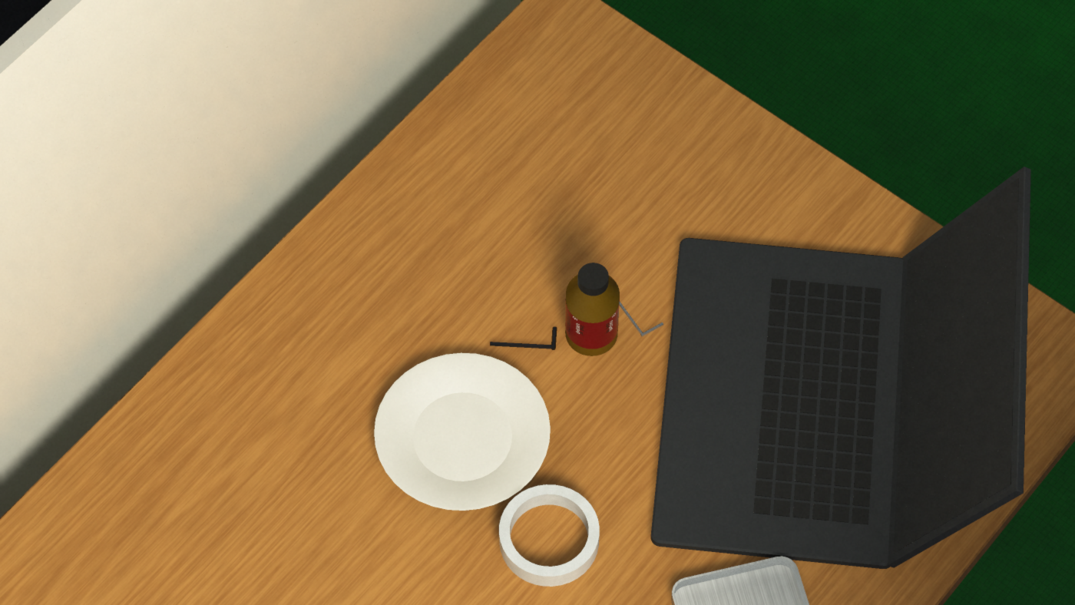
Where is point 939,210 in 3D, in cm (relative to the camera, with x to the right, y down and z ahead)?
(57.1, -13.0, 373.8)

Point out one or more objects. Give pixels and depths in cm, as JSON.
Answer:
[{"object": "bottle", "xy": [592, 311], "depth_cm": 257.0}]

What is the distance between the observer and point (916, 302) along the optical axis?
2627mm

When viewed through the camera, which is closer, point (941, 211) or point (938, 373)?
point (938, 373)

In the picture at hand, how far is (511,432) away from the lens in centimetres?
259.7

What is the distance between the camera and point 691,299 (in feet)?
8.73

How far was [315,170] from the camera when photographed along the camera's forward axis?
2824 mm

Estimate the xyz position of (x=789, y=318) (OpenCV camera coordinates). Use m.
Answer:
(0.254, 0.016, 2.649)

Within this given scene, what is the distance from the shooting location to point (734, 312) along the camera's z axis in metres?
2.65

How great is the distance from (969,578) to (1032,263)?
1.625 ft

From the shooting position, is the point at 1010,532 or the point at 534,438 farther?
the point at 1010,532

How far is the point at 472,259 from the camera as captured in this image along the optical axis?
269.9 cm

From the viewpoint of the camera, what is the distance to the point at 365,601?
251.4 centimetres

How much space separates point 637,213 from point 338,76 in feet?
1.12

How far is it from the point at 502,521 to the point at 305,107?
0.50 meters

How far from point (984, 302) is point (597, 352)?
393 millimetres

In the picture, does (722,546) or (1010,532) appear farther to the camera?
(1010,532)

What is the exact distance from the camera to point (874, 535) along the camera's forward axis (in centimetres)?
253.3
